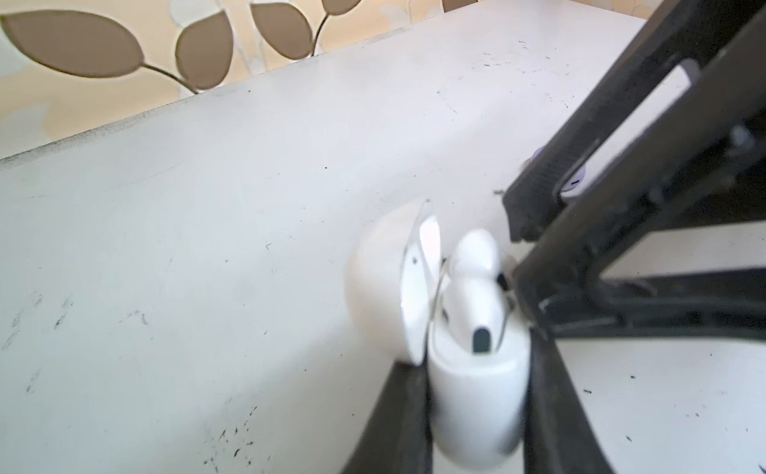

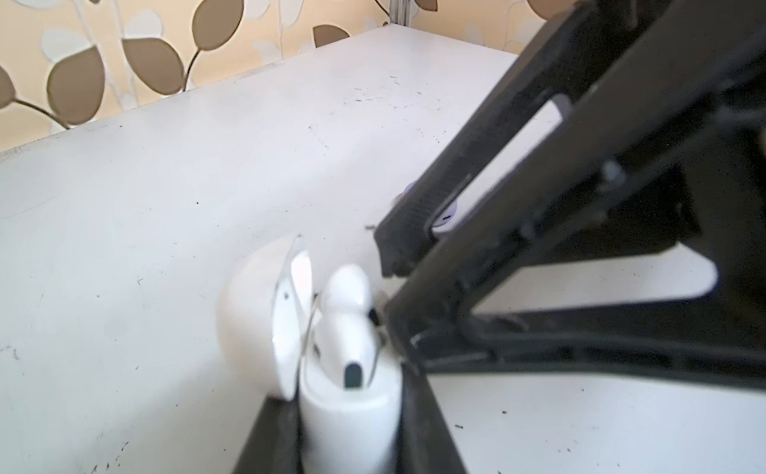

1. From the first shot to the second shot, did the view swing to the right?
yes
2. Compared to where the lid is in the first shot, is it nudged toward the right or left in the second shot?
left
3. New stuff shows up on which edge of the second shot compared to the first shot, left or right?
right
